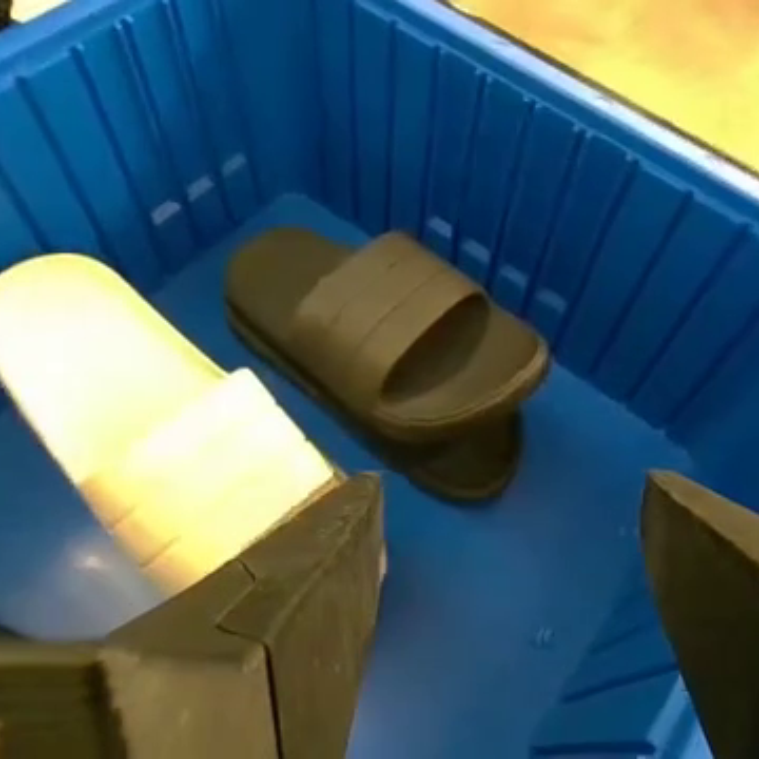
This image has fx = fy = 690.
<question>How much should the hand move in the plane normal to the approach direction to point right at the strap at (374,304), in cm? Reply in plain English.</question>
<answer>To line the gripper up with the strap at (374,304) in its own frame, it should move 5.5 centimeters left and 3.2 centimeters down.</answer>
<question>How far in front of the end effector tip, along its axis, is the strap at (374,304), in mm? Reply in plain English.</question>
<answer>In the pointing direction, the distance still to close between the jaws and the strap at (374,304) is 250 millimeters.</answer>
